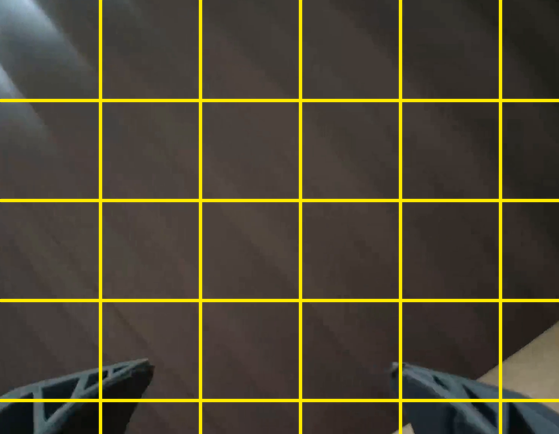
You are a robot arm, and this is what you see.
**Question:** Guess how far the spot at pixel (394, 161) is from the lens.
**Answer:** 0.860 m

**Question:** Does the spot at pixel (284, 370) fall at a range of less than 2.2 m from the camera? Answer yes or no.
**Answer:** yes

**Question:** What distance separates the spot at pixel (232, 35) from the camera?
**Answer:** 0.914 m

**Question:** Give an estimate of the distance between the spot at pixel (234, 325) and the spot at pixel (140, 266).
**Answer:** 0.323 m

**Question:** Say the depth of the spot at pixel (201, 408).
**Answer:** 1.038 m

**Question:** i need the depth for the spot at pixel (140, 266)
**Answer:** 1.038 m

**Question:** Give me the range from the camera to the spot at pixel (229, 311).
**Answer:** 0.996 m

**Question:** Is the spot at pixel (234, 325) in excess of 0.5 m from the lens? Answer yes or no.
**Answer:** yes

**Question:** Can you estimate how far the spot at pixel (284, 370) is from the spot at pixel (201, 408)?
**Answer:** 0.301 m

